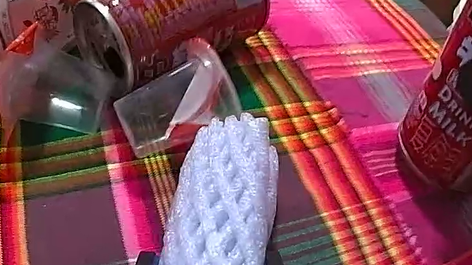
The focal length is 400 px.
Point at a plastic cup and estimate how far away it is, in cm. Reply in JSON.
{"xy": [164, 114], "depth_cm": 14.7}
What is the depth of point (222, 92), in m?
0.148
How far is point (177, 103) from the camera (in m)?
0.147
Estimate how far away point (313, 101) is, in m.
0.190
